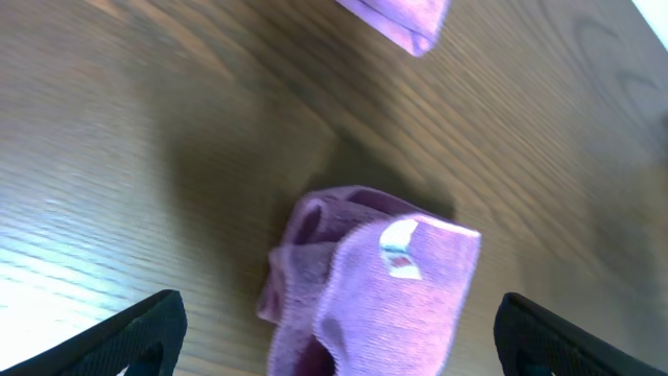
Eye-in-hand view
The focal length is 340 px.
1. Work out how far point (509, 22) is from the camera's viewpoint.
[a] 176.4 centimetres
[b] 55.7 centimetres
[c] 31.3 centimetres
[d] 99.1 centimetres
c
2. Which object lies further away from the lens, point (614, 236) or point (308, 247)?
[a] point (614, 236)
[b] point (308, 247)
a
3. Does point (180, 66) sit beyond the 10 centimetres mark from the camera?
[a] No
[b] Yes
b
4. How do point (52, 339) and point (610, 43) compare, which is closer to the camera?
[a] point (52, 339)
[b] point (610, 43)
a
